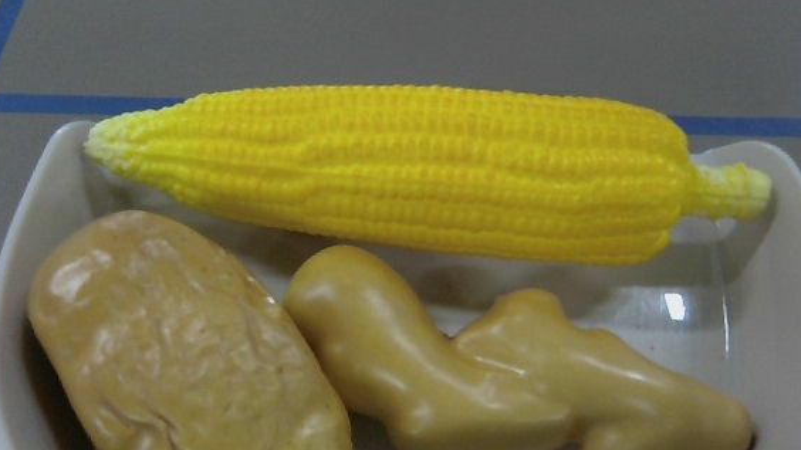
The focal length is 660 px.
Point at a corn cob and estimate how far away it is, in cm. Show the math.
Position in the image: (438, 169)
Edges: (87, 141), (768, 194)
Apparent size = √((768 - 87)² + (194 - 141)²) = 683 px
Physical size ≈ 19.9 cm
Distance from the camera = focal length · physical size / apparent size = 660 · 19.9 / 683 = 19.2 cm
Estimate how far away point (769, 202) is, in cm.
20.4
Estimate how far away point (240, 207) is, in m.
0.185
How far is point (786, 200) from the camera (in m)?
0.199
